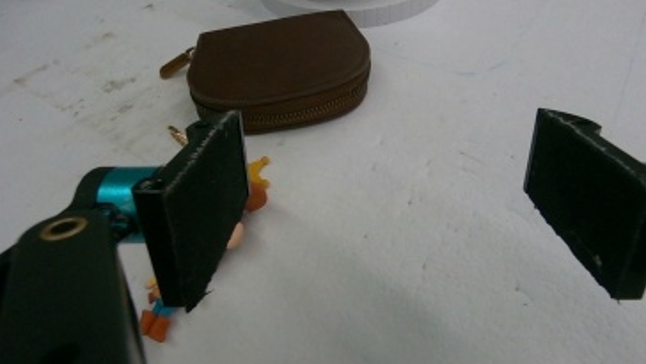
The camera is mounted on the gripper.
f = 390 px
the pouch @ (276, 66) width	10.0 centimeters.
